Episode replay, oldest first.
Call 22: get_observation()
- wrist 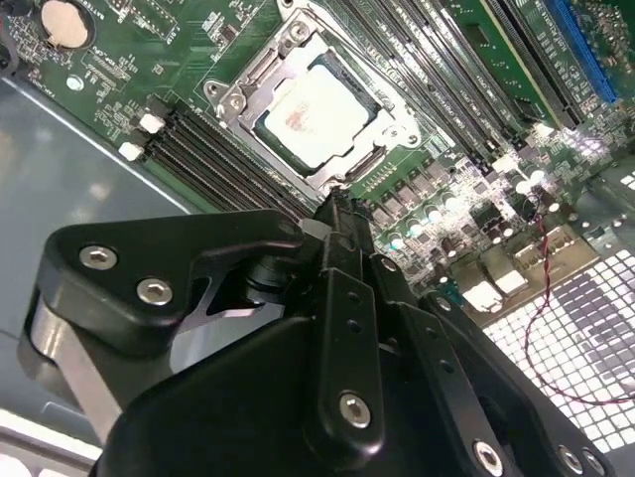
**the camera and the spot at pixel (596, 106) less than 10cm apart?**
no

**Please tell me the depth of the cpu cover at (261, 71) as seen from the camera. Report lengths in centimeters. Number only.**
18.9

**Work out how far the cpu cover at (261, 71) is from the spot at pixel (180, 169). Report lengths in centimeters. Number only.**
7.3

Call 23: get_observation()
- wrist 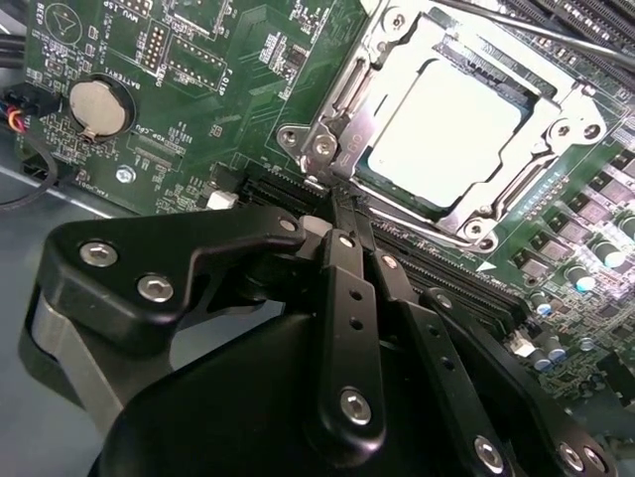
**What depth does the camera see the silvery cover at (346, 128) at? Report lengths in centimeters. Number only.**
13.8

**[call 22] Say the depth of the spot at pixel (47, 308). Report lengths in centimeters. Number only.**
6.8

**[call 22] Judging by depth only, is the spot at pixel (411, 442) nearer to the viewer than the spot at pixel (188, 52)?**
yes

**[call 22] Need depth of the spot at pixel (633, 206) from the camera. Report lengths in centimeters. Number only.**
20.9

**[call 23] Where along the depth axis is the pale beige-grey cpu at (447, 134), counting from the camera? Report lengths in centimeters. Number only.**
13.6

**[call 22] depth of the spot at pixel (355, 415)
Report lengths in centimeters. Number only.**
6.2

